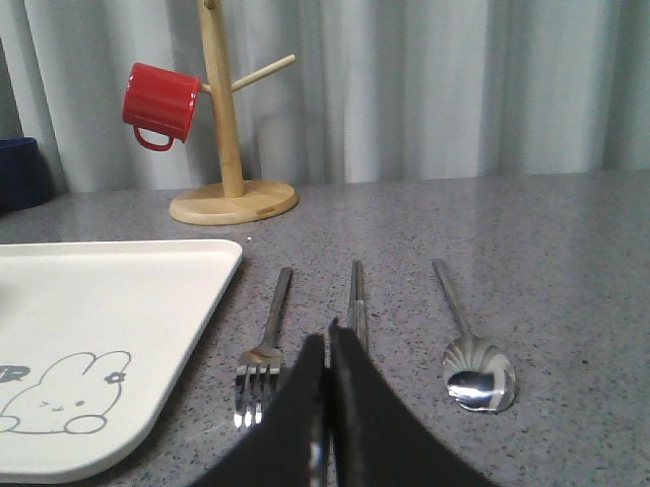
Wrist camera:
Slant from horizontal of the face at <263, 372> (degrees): 14
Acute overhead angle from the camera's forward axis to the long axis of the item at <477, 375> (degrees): 11
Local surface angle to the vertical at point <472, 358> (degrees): 77
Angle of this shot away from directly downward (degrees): 68
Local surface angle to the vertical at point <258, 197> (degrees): 89
